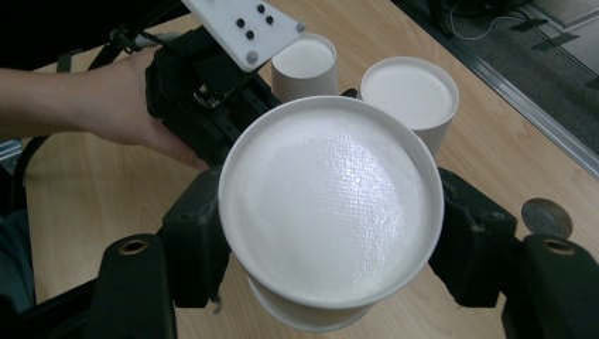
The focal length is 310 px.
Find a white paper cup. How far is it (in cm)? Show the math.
Pixel: (331, 194)
Edge pixels: (241, 263), (422, 142)
Span in pixels = sqrt((422 - 241)^2 + (263 - 142)^2) = 218 px
Actual span ≈ 5.8 cm
Depth = focal length * actual span / span in pixels = 310 * 5.8 / 218 = 8.2 cm
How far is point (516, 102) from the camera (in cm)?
120.8
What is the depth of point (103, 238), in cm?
34.4
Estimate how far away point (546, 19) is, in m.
1.444
